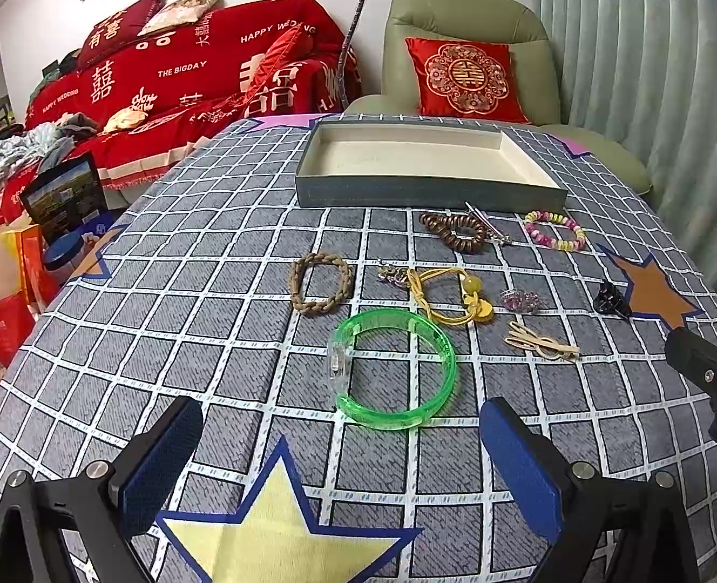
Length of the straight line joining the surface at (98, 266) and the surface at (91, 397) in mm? 164 millimeters
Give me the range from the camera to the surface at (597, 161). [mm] 493 millimeters
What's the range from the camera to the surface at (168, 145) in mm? 1026 millimeters
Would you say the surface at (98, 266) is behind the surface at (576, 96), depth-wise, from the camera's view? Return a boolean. False
